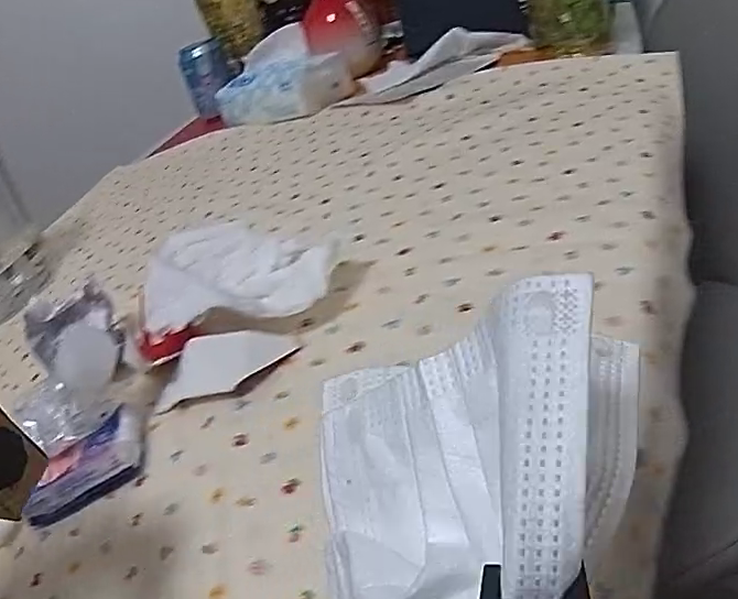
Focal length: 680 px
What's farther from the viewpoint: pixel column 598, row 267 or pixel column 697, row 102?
Pixel column 697, row 102.
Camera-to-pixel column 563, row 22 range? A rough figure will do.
About 65 centimetres.
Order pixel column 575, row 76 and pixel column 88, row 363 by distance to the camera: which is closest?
Pixel column 88, row 363.
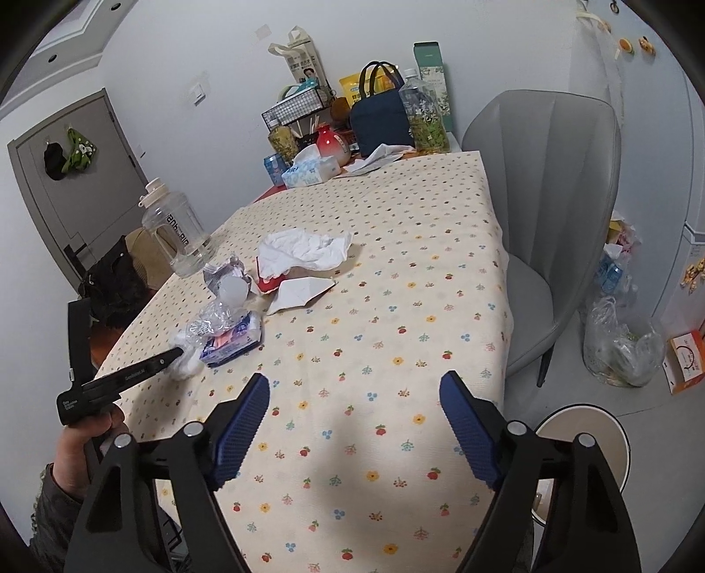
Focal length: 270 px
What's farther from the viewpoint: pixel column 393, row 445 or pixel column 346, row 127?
Pixel column 346, row 127.
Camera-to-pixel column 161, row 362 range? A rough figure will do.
About 25 centimetres.
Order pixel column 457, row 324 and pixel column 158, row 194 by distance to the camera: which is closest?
Pixel column 457, row 324.
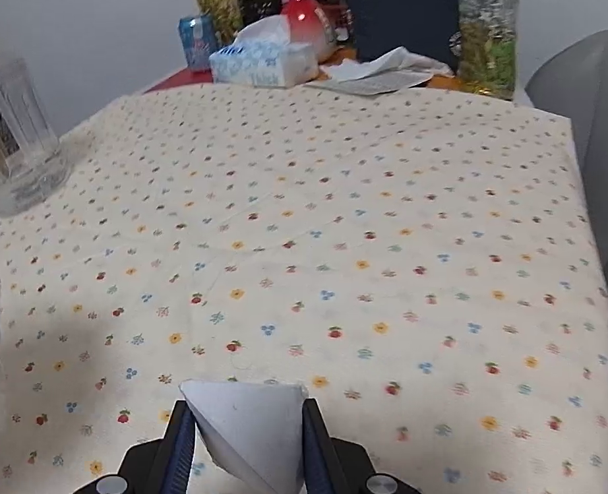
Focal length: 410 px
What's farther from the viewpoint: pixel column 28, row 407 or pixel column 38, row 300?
Pixel column 38, row 300.
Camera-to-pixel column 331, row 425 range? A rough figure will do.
About 18 centimetres.
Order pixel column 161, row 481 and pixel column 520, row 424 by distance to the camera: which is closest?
Pixel column 161, row 481.
